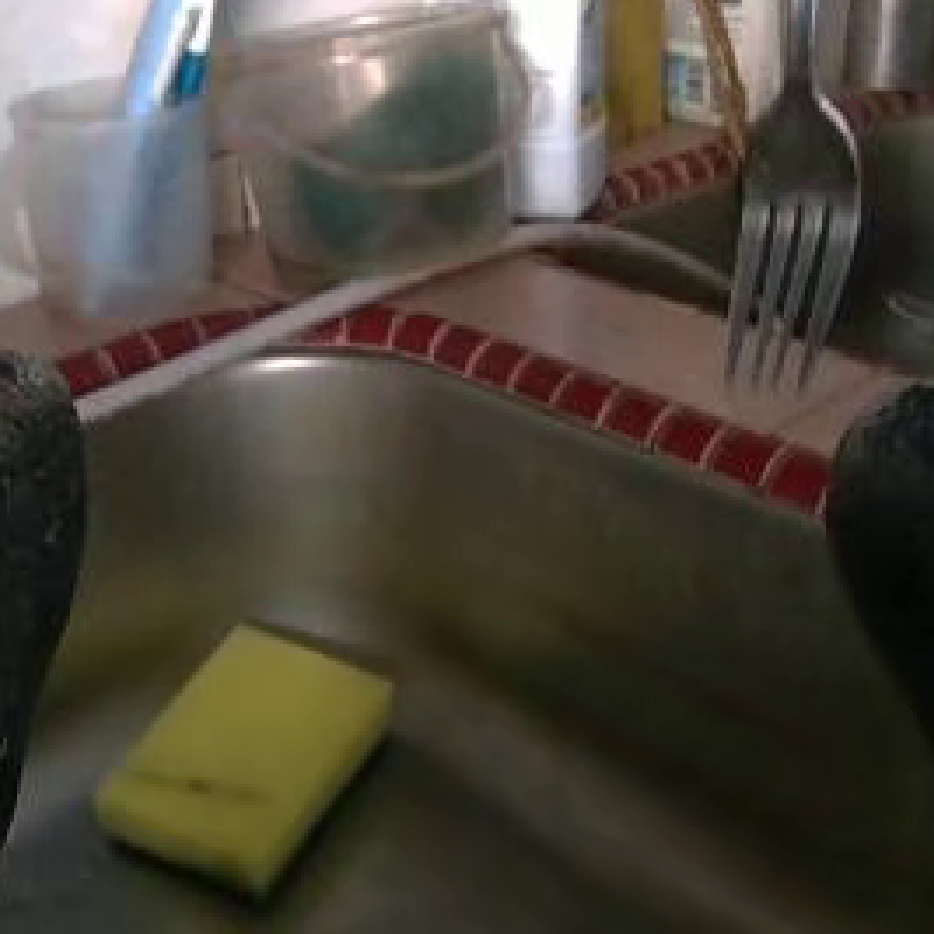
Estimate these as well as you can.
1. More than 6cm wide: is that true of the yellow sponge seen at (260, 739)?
Yes.
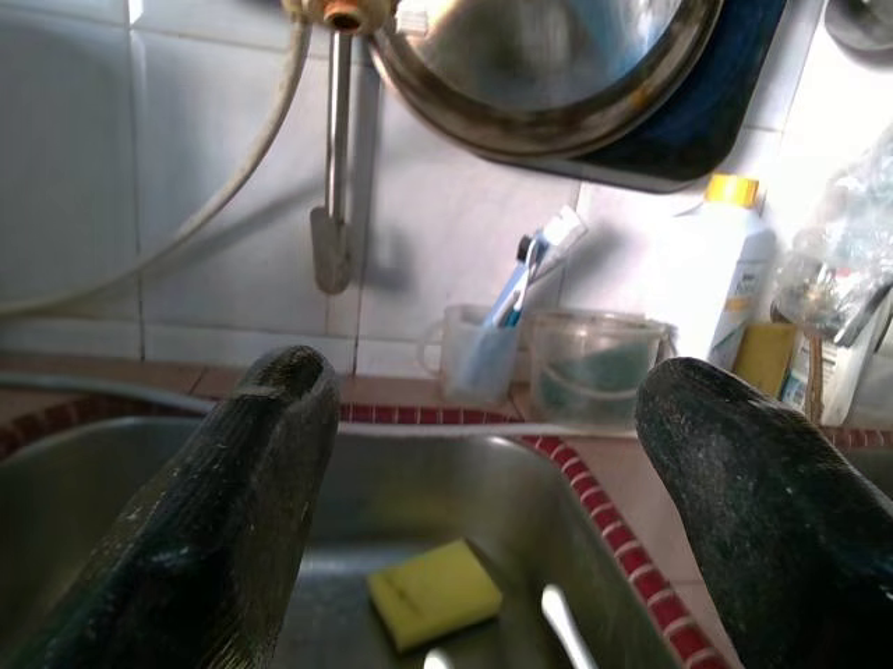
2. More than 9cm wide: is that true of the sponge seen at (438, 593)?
No.
